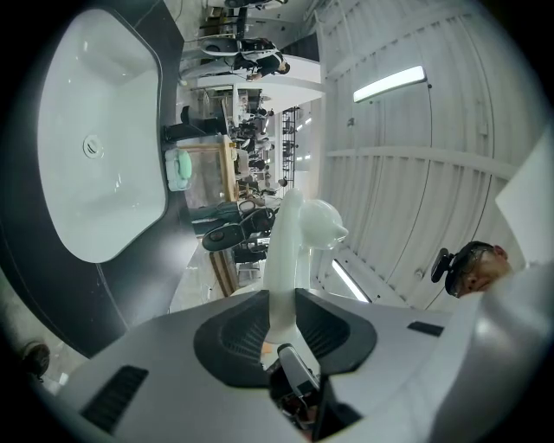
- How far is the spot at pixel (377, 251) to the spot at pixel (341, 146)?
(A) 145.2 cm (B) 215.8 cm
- B
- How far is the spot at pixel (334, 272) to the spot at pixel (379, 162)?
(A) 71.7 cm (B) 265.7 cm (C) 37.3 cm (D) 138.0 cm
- B
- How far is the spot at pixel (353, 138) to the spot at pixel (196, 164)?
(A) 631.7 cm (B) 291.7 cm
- B
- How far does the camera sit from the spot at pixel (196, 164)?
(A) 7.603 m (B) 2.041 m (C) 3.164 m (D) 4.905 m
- B
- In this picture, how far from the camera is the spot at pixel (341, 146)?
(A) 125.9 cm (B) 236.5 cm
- B
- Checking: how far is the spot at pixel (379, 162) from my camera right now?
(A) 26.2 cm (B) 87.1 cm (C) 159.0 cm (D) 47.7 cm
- C
